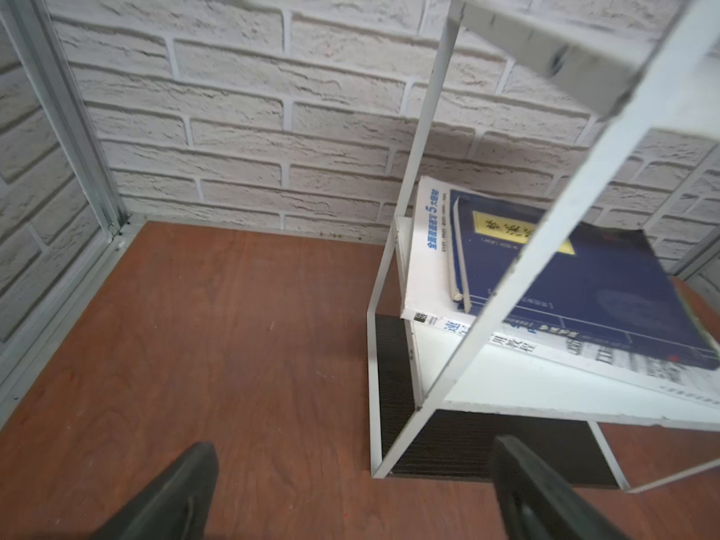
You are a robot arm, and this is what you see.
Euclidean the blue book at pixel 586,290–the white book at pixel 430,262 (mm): 124
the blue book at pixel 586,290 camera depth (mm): 244
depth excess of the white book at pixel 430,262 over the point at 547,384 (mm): 46
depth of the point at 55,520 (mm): 249
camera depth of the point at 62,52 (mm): 392
